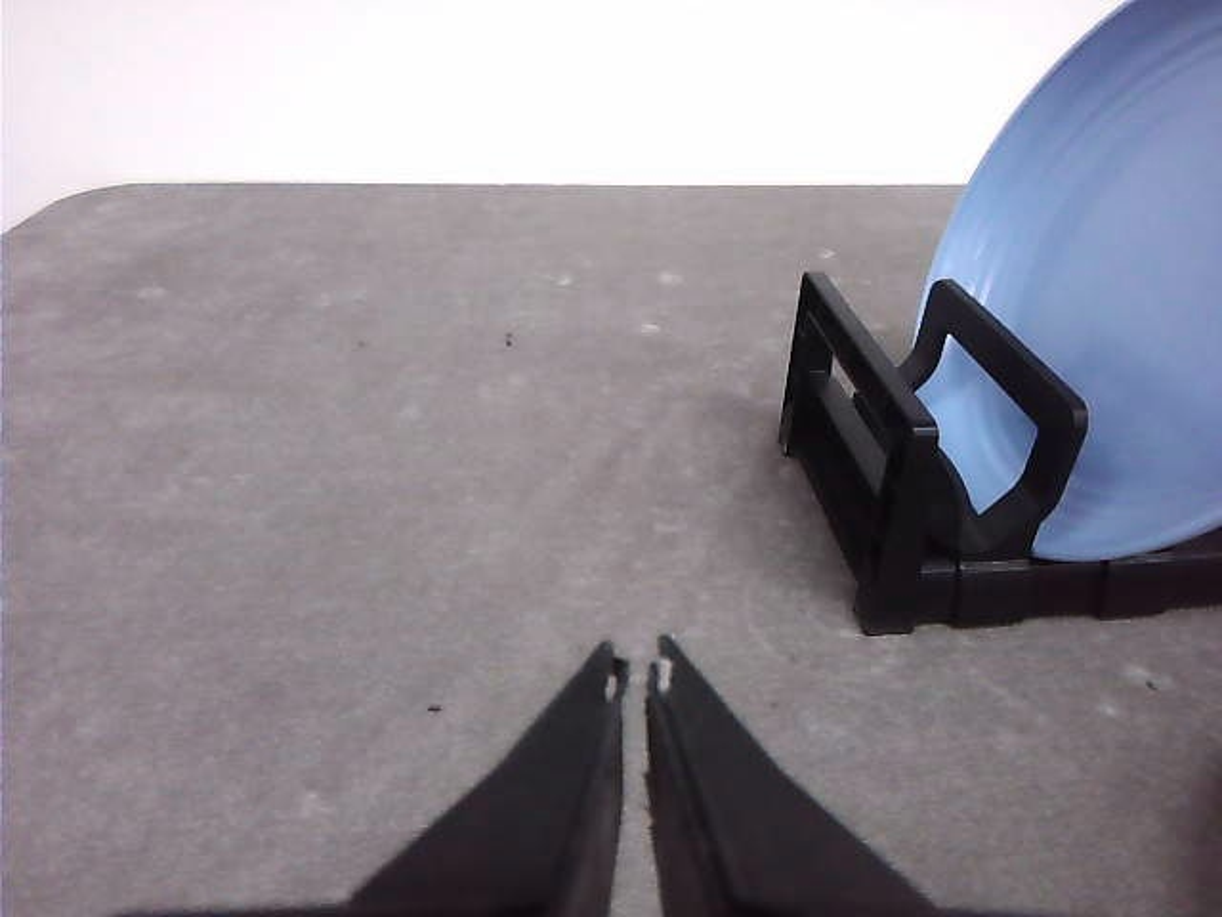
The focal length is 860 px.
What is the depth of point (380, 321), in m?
0.479
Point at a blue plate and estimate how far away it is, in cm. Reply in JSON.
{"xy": [1083, 234], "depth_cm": 33.6}
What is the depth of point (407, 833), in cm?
22.4
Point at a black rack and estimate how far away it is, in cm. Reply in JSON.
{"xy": [936, 562], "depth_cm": 28.4}
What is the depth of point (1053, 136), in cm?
34.9
